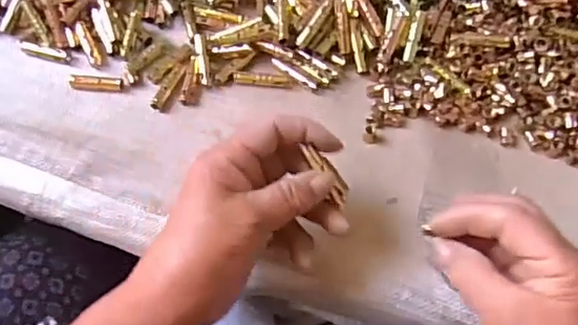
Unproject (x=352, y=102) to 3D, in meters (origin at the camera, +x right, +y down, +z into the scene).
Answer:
(0.045, -0.044, 0.419)

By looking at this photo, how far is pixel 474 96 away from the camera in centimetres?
41.0

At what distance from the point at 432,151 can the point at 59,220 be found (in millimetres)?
253

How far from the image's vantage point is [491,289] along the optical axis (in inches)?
11.28

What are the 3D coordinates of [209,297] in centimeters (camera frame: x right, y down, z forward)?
(-4.1, 6.7, 30.0)

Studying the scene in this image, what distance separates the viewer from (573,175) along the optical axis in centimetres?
39.0

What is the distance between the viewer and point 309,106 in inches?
16.48

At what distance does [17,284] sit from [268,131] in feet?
0.693

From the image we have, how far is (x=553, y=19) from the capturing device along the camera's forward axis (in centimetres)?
40.7

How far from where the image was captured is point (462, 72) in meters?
0.414

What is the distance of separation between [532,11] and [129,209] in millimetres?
307

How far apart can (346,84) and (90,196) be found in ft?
0.635

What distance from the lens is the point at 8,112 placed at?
409 mm

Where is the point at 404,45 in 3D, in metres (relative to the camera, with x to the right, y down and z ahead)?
(0.082, -0.084, 0.419)

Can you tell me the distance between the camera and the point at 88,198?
1.272 feet

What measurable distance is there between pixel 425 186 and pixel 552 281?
0.393 feet

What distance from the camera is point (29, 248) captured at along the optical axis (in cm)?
41.2
